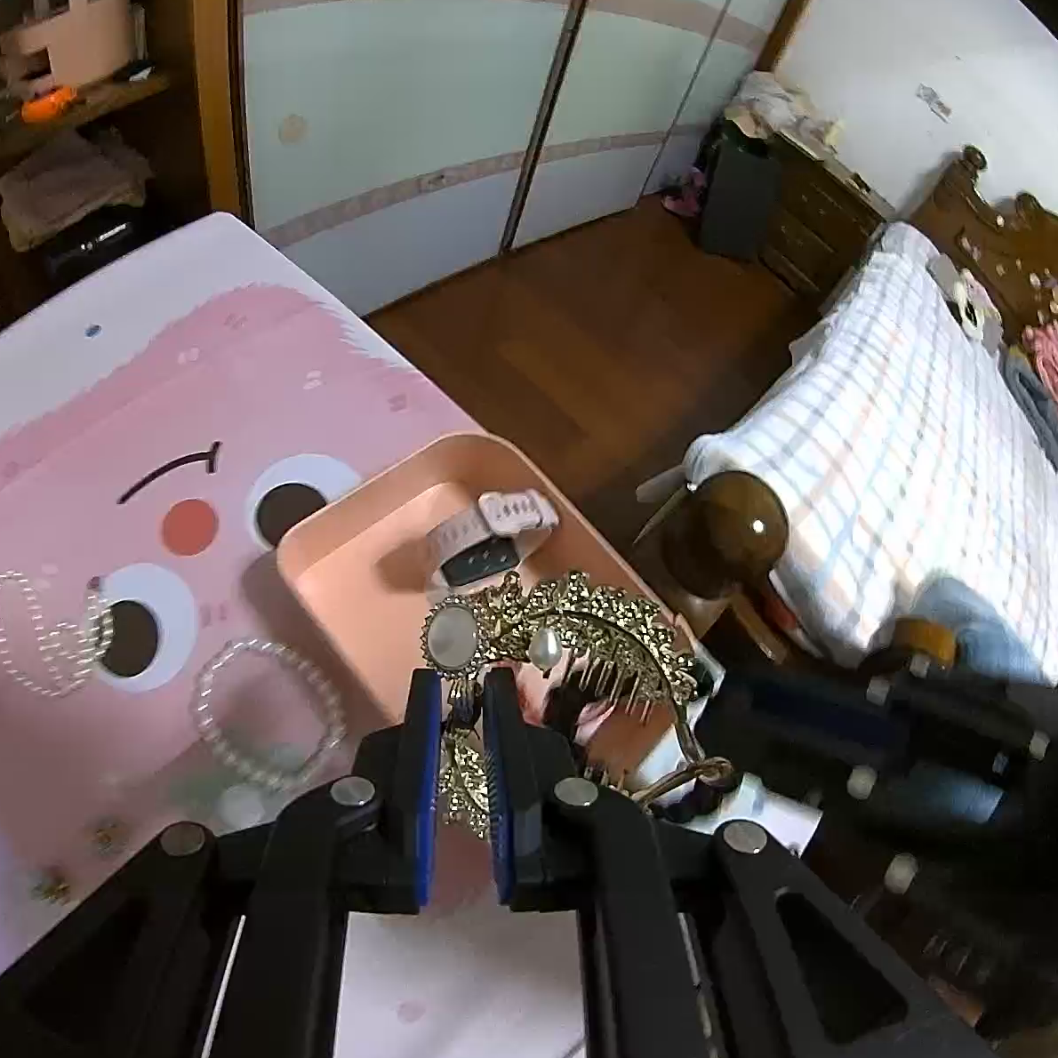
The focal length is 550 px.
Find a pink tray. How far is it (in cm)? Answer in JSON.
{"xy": [353, 561], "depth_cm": 27.8}
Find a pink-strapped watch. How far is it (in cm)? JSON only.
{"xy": [461, 541], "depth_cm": 23.6}
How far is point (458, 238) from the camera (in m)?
1.205
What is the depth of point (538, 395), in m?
1.221
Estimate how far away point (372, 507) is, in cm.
26.9
